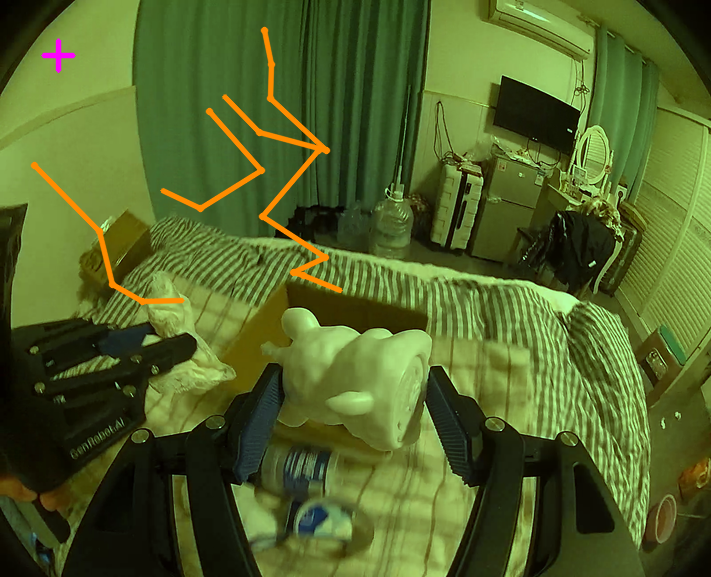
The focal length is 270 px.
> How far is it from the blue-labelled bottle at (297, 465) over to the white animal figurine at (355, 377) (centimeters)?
About 23.7 centimeters apart.
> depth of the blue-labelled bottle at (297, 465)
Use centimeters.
Roughly 25.6 centimeters from the viewpoint.
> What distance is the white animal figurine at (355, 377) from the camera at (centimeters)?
9.0 centimeters.
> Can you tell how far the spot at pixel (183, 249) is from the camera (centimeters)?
Around 56.0 centimeters.
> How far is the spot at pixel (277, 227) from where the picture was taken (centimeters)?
It's about 192.4 centimeters away.
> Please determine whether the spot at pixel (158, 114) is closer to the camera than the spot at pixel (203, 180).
yes
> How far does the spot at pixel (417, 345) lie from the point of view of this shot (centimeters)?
About 9.7 centimeters from the camera.
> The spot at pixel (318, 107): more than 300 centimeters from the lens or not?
no
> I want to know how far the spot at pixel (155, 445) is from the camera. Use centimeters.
Somewhere near 5.7 centimeters.
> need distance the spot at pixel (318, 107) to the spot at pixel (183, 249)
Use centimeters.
Roughly 188.2 centimeters.
